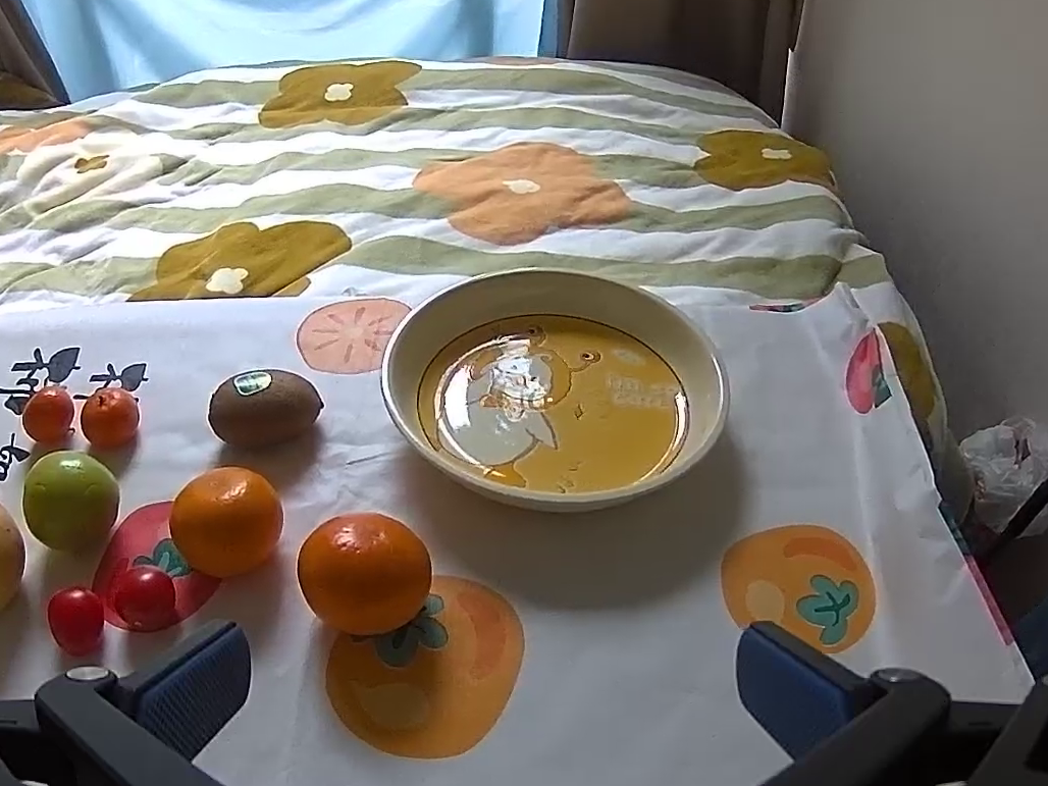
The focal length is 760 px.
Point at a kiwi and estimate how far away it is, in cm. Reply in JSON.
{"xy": [261, 408], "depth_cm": 41.7}
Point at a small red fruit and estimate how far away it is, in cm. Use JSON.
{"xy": [142, 592], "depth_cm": 34.4}
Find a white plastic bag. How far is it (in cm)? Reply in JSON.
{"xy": [1008, 459], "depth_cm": 78.8}
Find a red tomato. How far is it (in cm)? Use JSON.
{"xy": [73, 611], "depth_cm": 33.2}
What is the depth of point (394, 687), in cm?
33.7
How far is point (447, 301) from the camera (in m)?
0.482
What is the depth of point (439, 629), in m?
0.359
